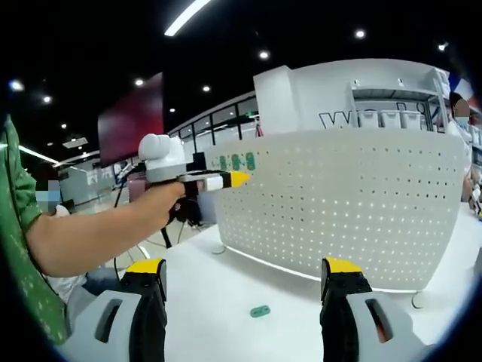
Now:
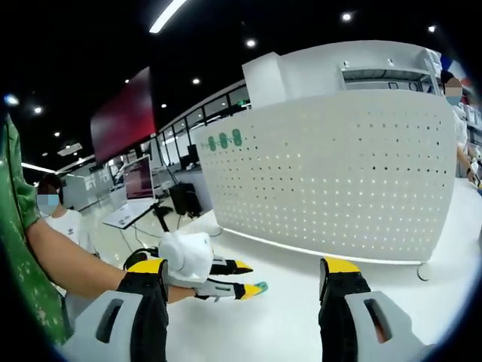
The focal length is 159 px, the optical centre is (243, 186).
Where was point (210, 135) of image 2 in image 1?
[222, 154]
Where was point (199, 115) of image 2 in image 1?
[206, 122]
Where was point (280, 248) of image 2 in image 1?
[283, 272]
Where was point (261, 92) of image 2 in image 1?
[271, 105]
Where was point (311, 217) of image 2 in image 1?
[317, 247]
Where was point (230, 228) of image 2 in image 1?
[233, 247]
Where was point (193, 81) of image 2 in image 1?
[203, 89]
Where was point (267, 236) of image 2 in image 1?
[271, 259]
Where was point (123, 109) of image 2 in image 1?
[132, 114]
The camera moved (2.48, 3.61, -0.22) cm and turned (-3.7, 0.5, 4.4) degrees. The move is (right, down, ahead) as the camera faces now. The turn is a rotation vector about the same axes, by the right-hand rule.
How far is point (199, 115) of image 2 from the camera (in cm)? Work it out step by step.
Match in image 1: (206, 122)
Lens distortion: too large to triangulate
Estimated depth: about 452.6 cm
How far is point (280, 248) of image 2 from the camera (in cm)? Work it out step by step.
Match in image 1: (283, 272)
Lens distortion: too large to triangulate
Estimated depth: about 42.0 cm
